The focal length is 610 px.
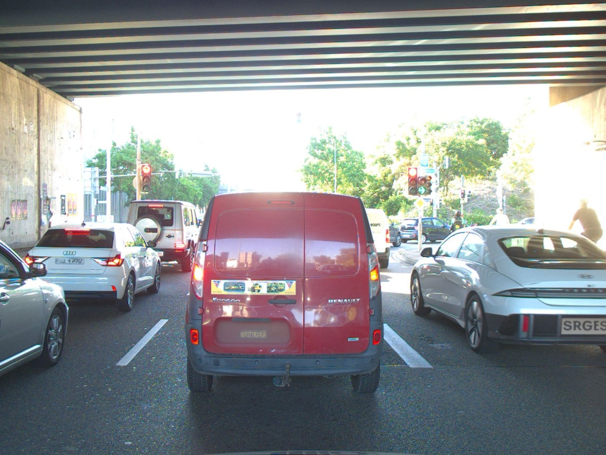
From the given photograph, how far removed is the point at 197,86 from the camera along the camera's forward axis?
59.6 feet

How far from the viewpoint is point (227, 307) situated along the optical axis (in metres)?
5.05

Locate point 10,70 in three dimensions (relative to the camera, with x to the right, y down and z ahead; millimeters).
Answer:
(-6953, -3545, 14339)

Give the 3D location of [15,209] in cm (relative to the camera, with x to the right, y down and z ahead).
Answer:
(-696, -41, 1462)

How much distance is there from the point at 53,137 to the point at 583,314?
15094 mm

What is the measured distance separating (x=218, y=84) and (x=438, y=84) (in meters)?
6.62

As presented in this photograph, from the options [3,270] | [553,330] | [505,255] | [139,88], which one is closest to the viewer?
[3,270]

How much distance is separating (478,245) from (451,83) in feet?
37.5

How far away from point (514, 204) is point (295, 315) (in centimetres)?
6658

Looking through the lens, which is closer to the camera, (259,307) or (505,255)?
(259,307)

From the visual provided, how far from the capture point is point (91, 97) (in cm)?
1952

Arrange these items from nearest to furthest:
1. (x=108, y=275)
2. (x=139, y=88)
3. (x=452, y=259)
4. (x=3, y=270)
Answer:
1. (x=3, y=270)
2. (x=452, y=259)
3. (x=108, y=275)
4. (x=139, y=88)

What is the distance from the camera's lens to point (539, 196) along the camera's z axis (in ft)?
65.7

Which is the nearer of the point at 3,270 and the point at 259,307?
the point at 259,307

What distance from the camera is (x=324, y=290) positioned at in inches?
200

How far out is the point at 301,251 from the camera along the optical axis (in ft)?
16.7

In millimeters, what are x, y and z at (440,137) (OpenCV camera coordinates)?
(15735, -9810, 70600)

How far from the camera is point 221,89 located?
62.8 feet

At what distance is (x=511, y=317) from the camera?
6.63 metres

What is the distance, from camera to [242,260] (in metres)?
5.04

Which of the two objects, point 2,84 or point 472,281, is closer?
point 472,281

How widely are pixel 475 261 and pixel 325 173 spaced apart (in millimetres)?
66754

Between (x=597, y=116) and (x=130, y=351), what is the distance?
46.5 ft
